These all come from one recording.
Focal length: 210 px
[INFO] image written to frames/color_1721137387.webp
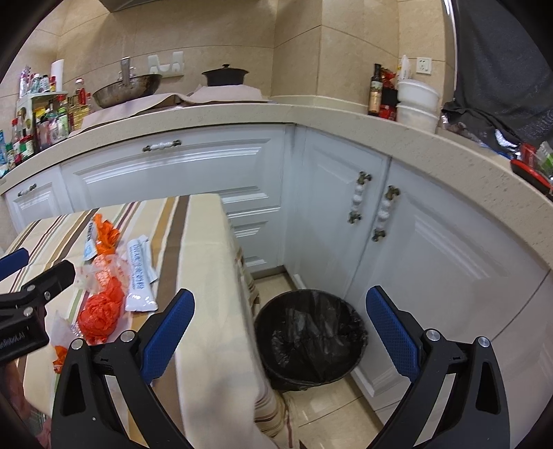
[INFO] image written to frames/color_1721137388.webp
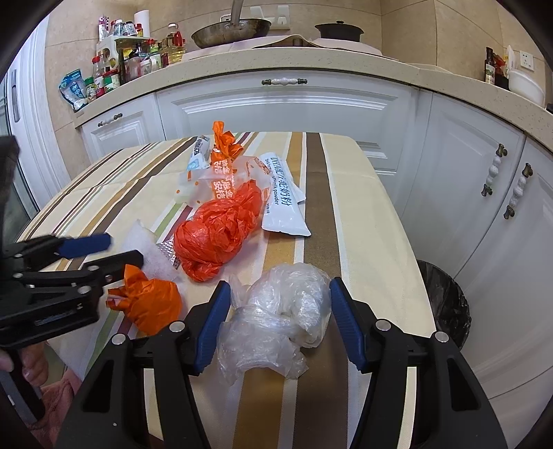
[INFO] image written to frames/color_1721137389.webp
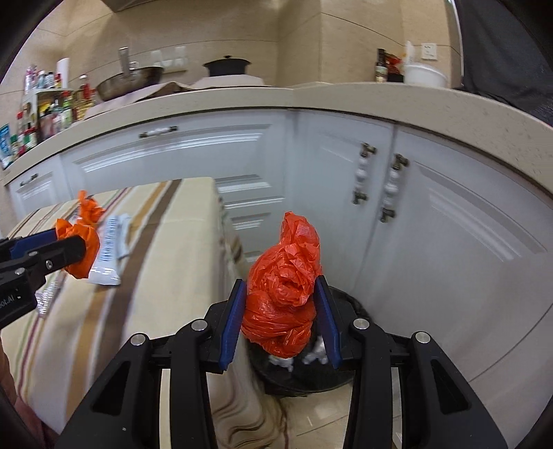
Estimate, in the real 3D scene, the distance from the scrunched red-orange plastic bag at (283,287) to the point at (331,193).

roughly 43.9 cm

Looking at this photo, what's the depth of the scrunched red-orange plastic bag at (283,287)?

roughly 10.4 cm

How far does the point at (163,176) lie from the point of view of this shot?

roughly 56.1 cm

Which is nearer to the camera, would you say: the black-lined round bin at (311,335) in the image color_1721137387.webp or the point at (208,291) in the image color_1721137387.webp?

the point at (208,291) in the image color_1721137387.webp

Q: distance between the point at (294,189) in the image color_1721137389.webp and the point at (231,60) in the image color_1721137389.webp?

roughly 58.6 cm

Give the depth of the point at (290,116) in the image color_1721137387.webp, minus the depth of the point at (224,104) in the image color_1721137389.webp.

9.6 cm

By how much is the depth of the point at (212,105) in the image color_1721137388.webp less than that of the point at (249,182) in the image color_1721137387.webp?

19.1 cm

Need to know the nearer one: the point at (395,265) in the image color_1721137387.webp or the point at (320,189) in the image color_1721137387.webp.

the point at (395,265) in the image color_1721137387.webp

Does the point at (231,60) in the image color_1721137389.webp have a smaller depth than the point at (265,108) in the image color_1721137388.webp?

no

